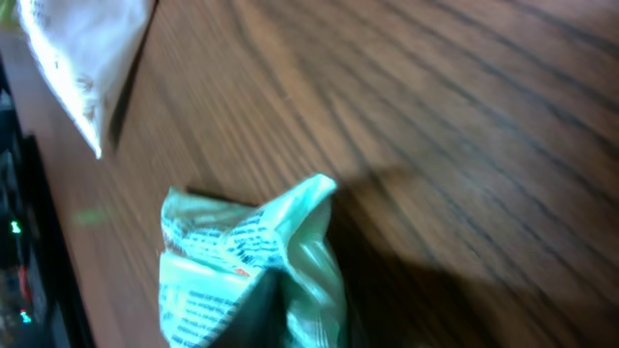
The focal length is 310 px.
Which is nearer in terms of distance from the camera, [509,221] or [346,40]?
[509,221]

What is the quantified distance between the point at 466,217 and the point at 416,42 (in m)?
0.05

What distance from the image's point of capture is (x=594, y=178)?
64mm

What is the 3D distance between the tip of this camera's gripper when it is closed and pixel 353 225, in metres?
0.03

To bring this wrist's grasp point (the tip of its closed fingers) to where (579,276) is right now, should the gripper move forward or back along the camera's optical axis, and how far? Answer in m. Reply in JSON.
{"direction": "back", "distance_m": 0.028}

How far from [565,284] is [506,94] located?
0.146 feet

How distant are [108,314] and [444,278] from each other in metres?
0.31

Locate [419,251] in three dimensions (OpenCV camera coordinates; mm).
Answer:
(32, 23, 90)

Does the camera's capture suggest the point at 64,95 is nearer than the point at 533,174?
No

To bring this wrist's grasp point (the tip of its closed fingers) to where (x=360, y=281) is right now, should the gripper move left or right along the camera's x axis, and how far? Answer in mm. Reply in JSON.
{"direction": "right", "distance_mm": 18}

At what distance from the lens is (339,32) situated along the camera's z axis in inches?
3.97

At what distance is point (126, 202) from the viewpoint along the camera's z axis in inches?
9.11

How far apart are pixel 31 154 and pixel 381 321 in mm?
519

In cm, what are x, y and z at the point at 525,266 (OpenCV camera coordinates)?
(5.2, 2.2, 7.3)

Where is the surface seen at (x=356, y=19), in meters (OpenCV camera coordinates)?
(0.015, -0.047, 0.097)

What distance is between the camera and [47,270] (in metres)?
0.34

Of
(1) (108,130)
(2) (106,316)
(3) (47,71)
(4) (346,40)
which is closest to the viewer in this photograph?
(4) (346,40)

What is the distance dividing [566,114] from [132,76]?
226mm

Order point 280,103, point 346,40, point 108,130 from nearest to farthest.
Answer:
point 346,40 < point 280,103 < point 108,130

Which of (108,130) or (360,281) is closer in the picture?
(360,281)

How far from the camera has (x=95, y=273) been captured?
0.988 ft

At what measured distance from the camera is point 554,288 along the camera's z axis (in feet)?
0.23

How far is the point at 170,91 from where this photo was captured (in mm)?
174

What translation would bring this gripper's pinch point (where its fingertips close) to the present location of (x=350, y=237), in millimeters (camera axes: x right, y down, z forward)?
(15, -13, 10)

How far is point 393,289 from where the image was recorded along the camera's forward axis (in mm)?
96

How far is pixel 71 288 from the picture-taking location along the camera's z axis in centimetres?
34.3
